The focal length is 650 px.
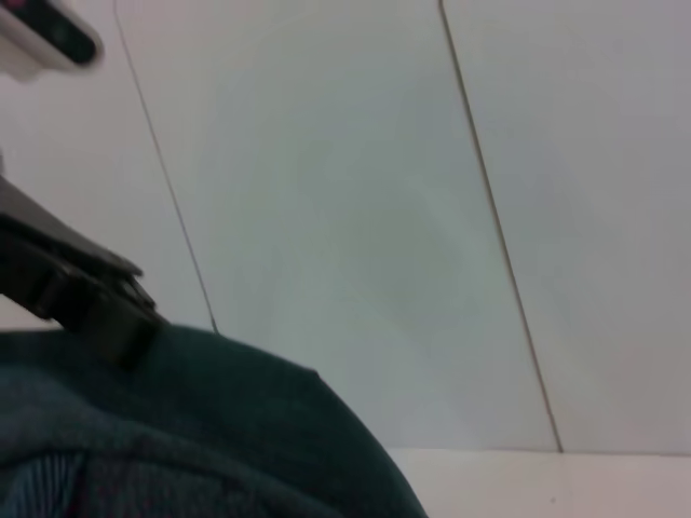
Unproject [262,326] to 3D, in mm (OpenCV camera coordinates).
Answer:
(-90, 66, 656)

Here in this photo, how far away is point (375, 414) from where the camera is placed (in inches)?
23.13

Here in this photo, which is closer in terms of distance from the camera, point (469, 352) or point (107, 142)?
point (469, 352)

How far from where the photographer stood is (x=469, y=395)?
0.515 m

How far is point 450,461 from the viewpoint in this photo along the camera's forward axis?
550 mm

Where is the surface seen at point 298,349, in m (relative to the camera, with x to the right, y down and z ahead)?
(-0.053, 0.086, 0.633)

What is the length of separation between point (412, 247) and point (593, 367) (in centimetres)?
15.6

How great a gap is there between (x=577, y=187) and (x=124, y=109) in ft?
1.650

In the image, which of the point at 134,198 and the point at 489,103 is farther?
the point at 134,198

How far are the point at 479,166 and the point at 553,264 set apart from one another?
0.278 feet

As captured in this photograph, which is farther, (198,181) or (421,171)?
(198,181)

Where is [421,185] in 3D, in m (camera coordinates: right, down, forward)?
(0.052, -0.057, 0.491)

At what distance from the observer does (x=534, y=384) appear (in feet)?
1.563

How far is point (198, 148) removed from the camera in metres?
0.647

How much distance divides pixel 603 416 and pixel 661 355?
6.1cm

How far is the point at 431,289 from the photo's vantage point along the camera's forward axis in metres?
0.510

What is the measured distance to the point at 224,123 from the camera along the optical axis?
61.4cm

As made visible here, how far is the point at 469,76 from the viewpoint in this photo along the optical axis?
0.449 metres

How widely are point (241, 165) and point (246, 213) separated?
46 millimetres

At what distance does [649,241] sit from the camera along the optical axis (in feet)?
1.332

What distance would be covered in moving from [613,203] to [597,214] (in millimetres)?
12
